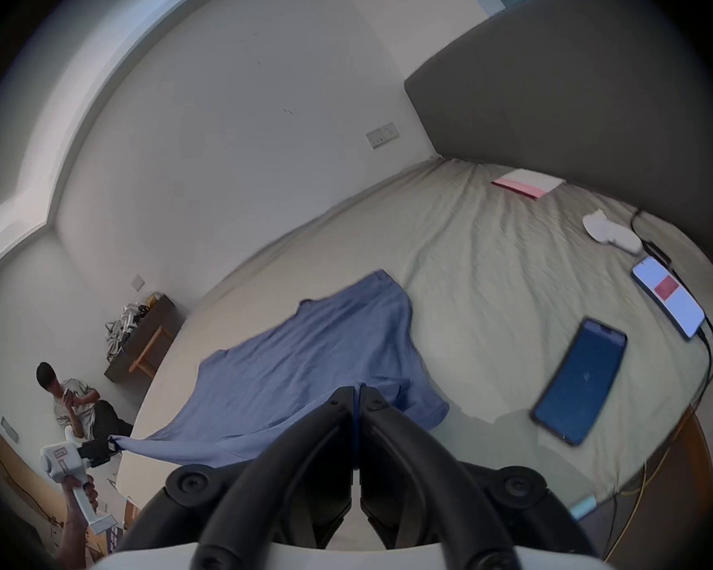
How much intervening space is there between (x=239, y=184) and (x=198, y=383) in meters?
1.120

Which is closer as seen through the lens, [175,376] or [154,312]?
[175,376]

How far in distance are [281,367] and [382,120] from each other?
1.318 m

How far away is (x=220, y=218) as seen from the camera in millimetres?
1286

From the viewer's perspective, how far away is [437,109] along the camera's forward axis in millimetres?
841

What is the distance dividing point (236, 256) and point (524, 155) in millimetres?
1623

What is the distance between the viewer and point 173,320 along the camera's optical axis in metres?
1.552

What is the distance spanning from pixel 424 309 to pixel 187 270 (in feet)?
5.666

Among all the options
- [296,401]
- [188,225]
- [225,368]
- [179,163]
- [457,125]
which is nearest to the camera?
[296,401]

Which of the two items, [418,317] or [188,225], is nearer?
[418,317]

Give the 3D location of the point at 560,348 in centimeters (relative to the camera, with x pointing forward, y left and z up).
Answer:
(21.1, -25.7, -7.8)

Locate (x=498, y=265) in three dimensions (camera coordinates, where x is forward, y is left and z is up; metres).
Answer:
(0.370, -0.257, 0.038)

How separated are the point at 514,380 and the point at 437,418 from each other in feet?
0.344

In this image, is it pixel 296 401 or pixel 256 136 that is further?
pixel 256 136

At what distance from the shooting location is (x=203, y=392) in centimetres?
54.0

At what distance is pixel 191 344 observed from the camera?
0.904m

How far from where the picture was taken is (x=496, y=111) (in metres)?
0.515

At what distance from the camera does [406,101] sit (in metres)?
1.041

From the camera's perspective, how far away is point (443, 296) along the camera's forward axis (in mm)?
388

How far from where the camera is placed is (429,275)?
0.451 m

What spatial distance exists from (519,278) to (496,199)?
12.83 inches

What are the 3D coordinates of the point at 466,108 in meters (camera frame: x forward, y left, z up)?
(0.646, -0.411, 0.666)

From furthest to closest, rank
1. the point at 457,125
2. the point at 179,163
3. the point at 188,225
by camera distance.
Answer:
the point at 188,225 → the point at 179,163 → the point at 457,125
